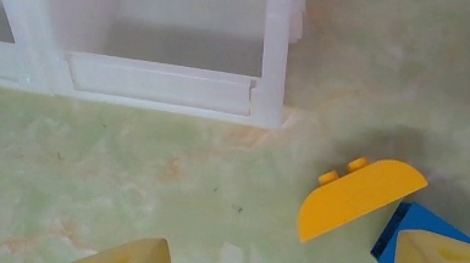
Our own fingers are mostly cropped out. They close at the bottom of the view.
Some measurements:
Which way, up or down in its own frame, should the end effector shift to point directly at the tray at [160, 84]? Down.
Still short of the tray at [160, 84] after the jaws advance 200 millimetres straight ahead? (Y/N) N.
